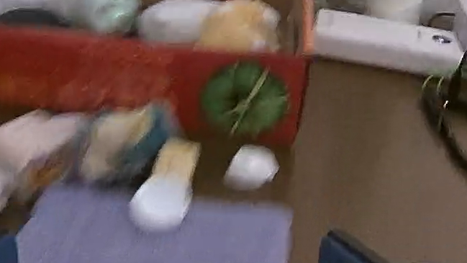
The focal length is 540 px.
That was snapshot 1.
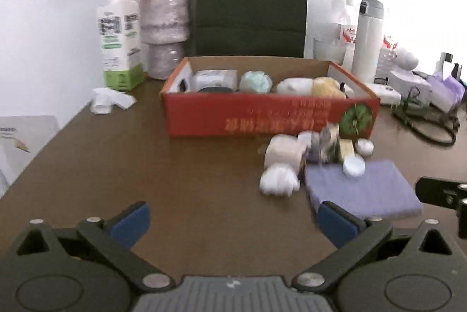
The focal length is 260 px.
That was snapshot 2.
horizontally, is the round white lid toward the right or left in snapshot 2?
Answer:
Right.
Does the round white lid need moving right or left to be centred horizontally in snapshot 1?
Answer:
Right.
